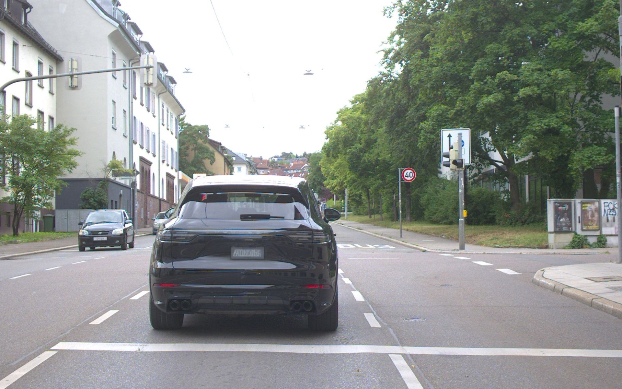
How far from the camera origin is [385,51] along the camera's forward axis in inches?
2357

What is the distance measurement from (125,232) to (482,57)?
1419 centimetres

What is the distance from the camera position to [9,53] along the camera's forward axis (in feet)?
172

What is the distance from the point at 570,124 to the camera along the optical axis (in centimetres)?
3661

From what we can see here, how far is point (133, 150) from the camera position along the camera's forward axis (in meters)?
70.6

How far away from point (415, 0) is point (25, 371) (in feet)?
144

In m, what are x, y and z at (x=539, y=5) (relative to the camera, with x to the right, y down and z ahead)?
(7.69, -6.12, 37.02)

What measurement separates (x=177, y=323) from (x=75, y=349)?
1216 mm

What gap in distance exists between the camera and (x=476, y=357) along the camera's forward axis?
1034 cm

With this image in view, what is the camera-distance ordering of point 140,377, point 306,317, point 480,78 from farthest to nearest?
point 480,78 → point 306,317 → point 140,377

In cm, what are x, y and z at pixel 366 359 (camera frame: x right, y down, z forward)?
(51, 150, 990)

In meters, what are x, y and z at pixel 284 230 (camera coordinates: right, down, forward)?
(-0.23, 0.38, 10.70)

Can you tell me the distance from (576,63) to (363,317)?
87.6 ft

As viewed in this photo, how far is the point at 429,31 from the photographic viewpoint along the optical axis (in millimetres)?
47808

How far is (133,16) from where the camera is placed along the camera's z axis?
71204 mm

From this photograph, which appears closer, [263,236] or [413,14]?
[263,236]

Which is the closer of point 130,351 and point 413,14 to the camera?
point 130,351

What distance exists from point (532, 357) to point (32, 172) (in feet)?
161

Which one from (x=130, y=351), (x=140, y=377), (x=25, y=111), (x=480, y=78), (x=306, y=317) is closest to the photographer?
(x=140, y=377)

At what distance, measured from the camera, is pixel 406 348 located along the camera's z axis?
10.8m

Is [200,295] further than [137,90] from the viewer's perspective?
No

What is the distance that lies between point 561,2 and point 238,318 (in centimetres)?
3194

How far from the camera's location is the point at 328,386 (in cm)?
864
